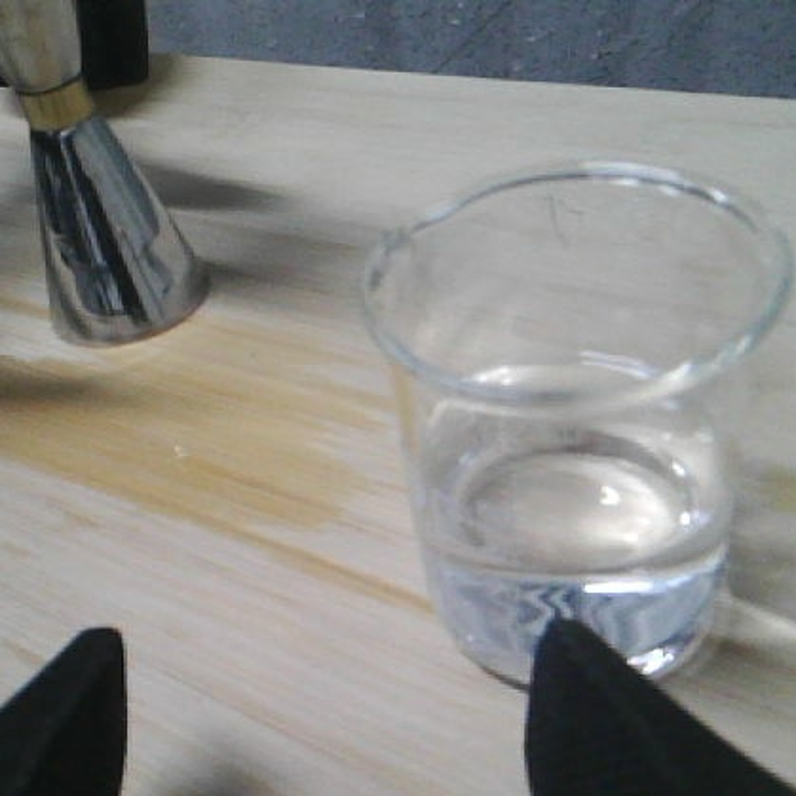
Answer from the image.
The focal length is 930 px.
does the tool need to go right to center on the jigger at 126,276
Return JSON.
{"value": false}
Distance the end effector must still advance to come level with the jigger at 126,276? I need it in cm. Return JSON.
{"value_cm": 11.3}
